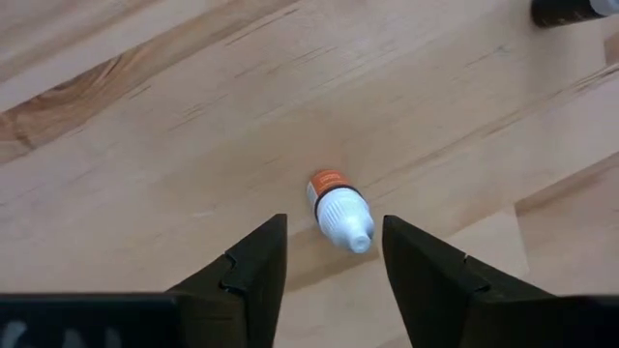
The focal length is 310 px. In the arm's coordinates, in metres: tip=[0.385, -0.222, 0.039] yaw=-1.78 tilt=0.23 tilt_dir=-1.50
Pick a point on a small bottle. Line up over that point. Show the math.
Small bottle: pixel (338, 203)
Spot straight below the gripper: (340, 231)
Error right in the image ≈ -0.003 m
Error up in the image ≈ 0.013 m
Image right, in the arm's axes = (cos(yaw), sin(yaw)) = (cos(-1.78), sin(-1.78)) = (-0.208, -0.978)
Image up, in the arm's axes = (-sin(yaw), cos(yaw)) = (0.978, -0.208)
Move = error right × image right + error up × image up = -0.003 × (-0.208, -0.978) + 0.013 × (0.978, -0.208) = (0.013, 0.000) m
Goal = tip + move = (0.385, -0.222) + (0.013, 0.000) = (0.398, -0.222) m
Distance to move = √(0.013² + 0.000²) = 0.013 m
Lined up before moving (within 0.02 m)? 0.013 < 0.02, so yes
